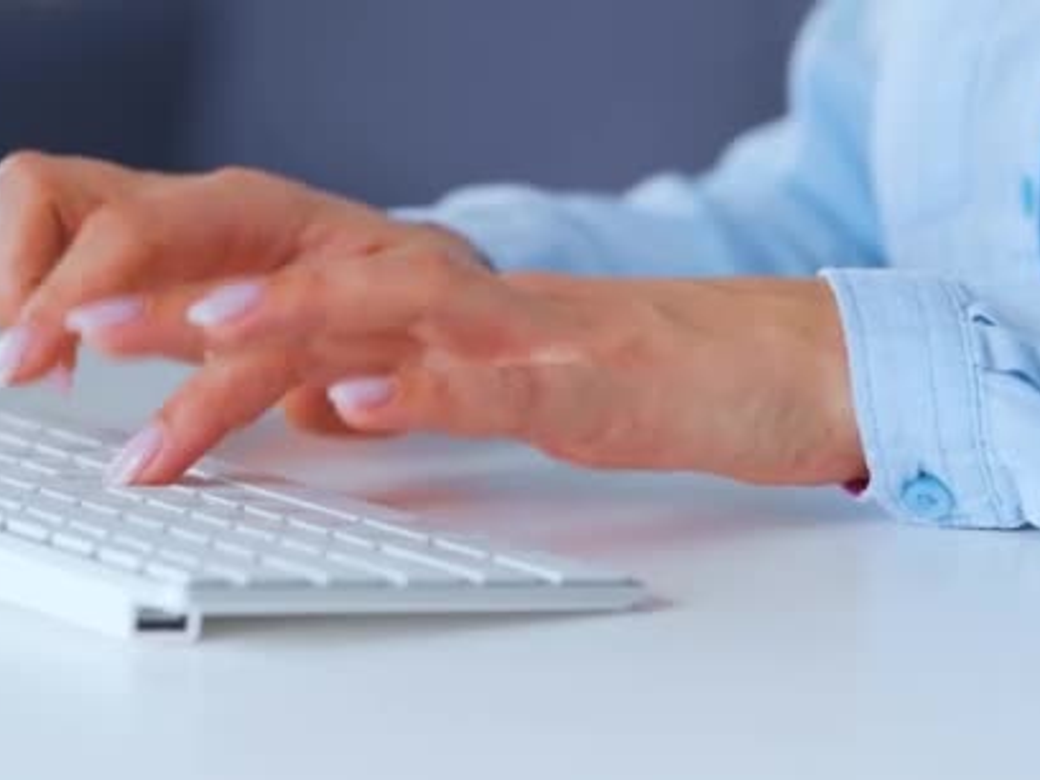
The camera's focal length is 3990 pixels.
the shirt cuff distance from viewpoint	112.4 cm
